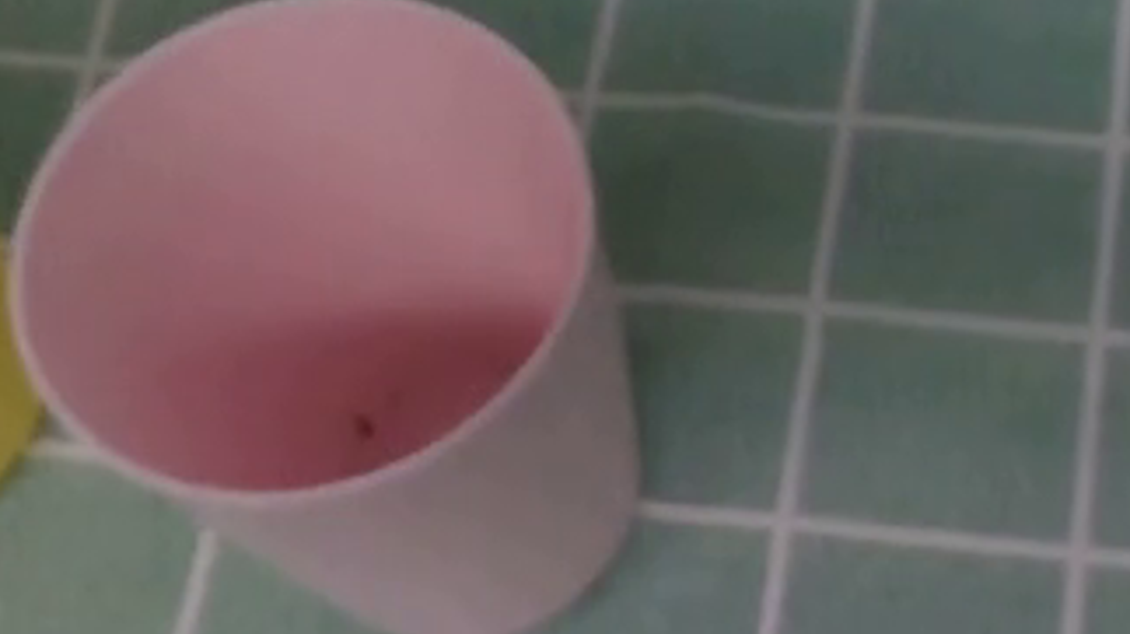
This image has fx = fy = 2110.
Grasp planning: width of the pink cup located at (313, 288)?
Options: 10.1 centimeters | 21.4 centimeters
10.1 centimeters
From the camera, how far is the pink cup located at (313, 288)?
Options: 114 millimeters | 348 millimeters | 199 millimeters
348 millimeters
